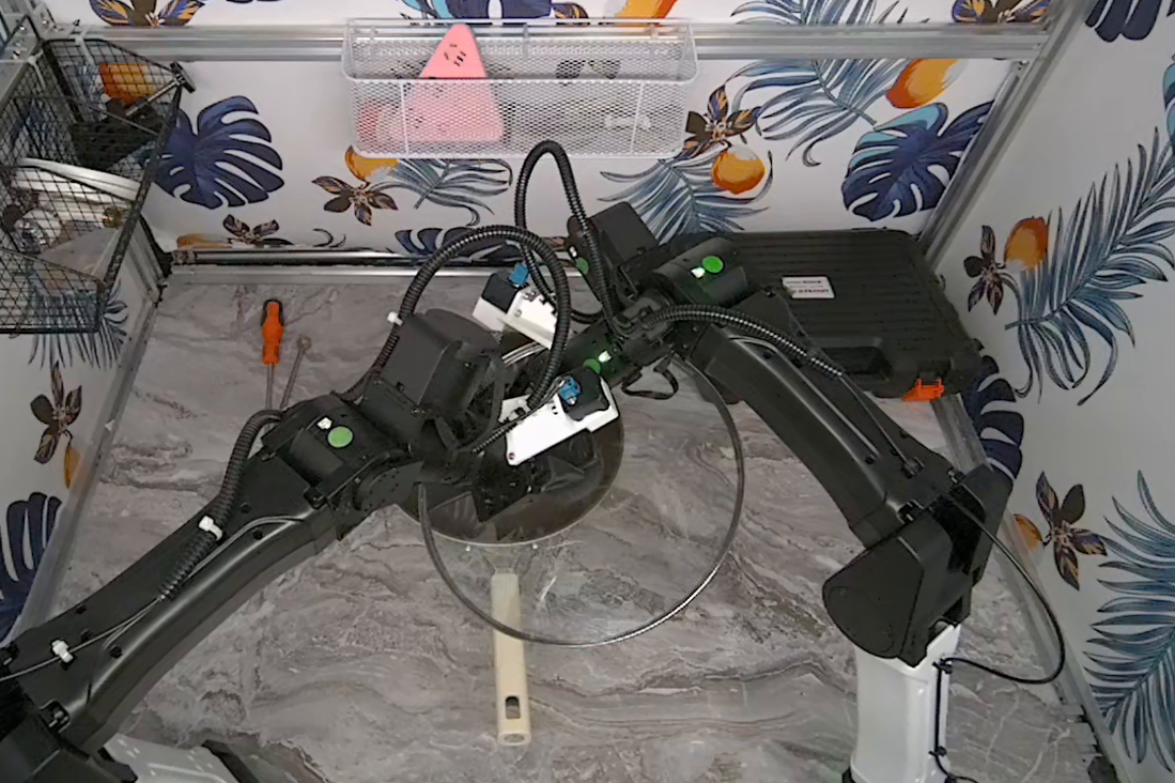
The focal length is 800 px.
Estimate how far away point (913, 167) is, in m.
1.121
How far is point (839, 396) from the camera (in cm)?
52.9
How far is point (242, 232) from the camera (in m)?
1.278
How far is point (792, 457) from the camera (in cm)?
55.1
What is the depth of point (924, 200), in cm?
117.9
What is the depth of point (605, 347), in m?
0.661
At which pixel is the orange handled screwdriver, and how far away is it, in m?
(273, 328), 1.150 m
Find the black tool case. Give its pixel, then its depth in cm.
(881, 293), 112.1 cm
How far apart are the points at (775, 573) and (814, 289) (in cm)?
41.4
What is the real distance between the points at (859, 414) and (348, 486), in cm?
33.4
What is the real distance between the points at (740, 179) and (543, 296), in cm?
56.9
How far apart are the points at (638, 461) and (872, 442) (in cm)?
53.1
